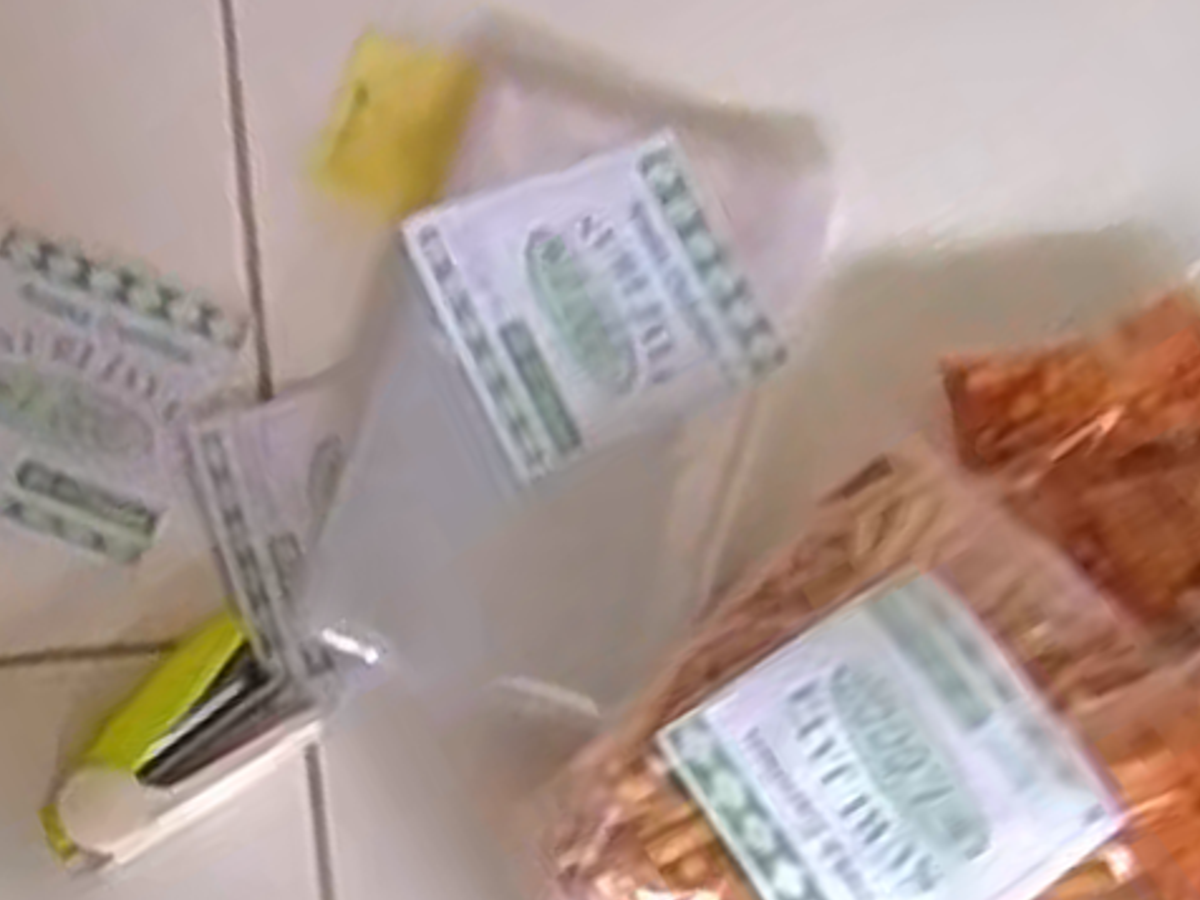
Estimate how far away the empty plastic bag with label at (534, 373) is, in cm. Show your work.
Edges: (639, 80), (424, 688)
Actual size ≈ 20.6 cm
Apparent size = √((639 - 424)² + (688 - 80)²) = 645 px
Focal length ≈ 1970 px
Distance from the camera = focal length · actual size / apparent size = 1970 · 20.6 / 645 = 62.9 cm
